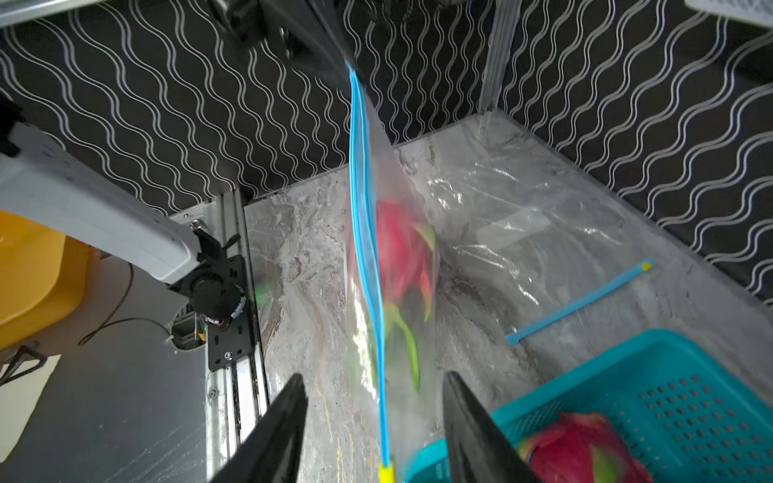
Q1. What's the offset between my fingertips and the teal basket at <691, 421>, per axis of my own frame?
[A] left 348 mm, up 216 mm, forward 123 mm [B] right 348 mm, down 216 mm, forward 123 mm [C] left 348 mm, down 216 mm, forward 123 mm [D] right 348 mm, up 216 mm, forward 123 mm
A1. B

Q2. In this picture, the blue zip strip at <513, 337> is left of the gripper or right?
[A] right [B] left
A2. A

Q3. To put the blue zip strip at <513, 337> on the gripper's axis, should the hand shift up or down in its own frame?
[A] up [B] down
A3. B

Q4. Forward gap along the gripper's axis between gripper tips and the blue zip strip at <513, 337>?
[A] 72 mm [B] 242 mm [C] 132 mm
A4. B

